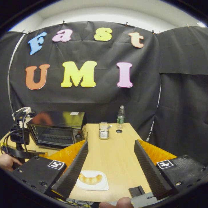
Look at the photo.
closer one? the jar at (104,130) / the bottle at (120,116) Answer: The jar.
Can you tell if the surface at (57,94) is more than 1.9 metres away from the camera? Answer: Nope.
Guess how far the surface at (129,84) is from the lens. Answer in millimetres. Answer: Around 910 millimetres.
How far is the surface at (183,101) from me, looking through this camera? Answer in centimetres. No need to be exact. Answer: Around 61 centimetres.
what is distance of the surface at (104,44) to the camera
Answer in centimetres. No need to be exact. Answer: Around 79 centimetres.
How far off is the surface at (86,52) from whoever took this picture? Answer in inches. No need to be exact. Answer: Around 31 inches.
